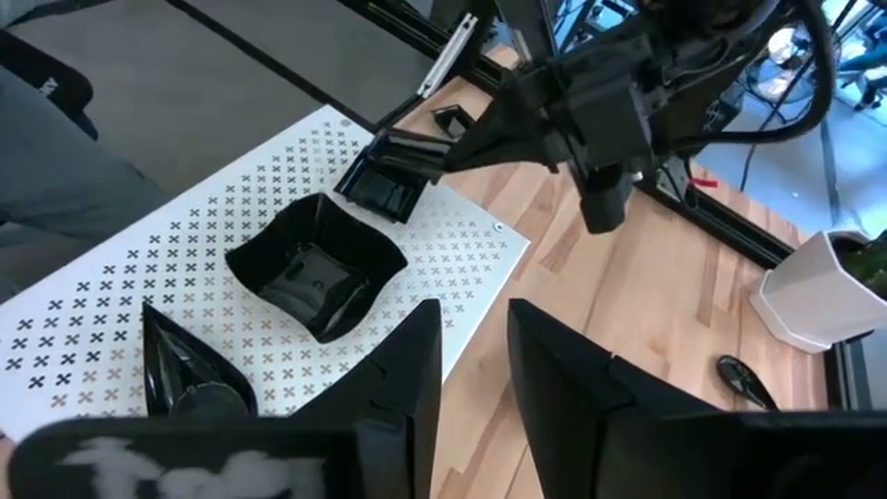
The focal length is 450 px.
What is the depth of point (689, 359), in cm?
58.3
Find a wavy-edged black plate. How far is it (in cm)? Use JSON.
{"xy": [319, 264], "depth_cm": 31.8}
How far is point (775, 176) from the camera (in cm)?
281.8
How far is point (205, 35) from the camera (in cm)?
203.6
